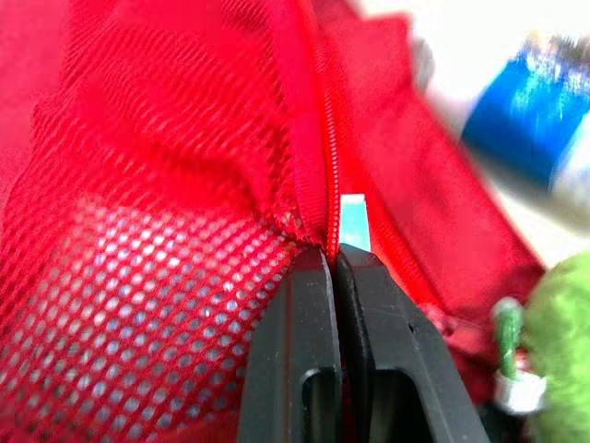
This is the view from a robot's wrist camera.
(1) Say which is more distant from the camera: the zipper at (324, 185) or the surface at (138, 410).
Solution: the zipper at (324, 185)
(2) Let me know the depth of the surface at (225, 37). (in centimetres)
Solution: 12.8 cm
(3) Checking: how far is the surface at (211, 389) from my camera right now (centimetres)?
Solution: 8.1 cm
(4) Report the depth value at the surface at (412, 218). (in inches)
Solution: 4.4 in
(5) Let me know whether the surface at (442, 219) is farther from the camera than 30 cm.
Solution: no
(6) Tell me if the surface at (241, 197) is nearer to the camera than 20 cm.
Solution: yes
